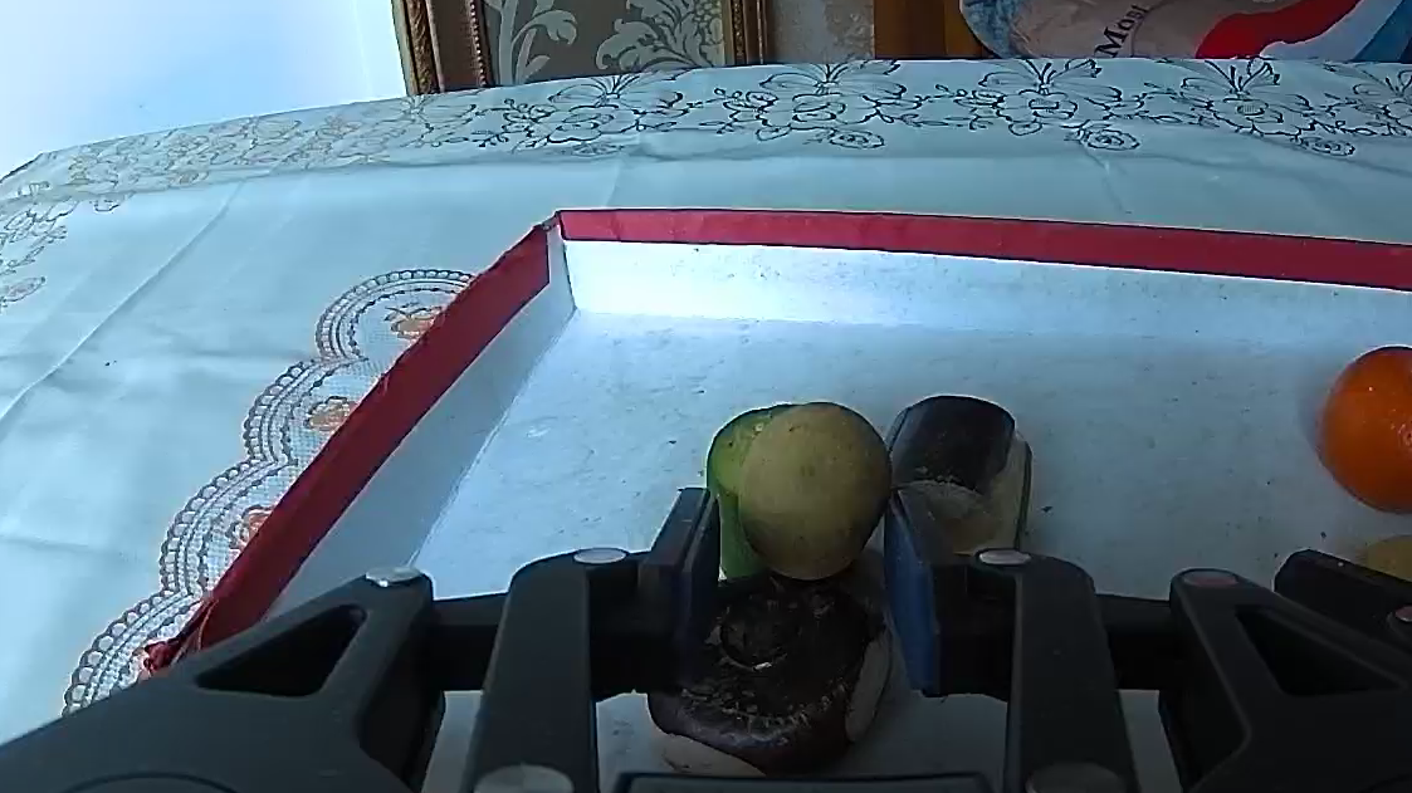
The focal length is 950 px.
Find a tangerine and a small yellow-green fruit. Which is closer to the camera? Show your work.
Tangerine: at (1401, 426), depth ~ 18.5 cm
Small yellow-green fruit: at (814, 489), depth ~ 15.8 cm
Depths: 15.8 < 18.5
Answer: small yellow-green fruit
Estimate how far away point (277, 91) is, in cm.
71.7
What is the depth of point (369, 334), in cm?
29.6
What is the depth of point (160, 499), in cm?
21.8
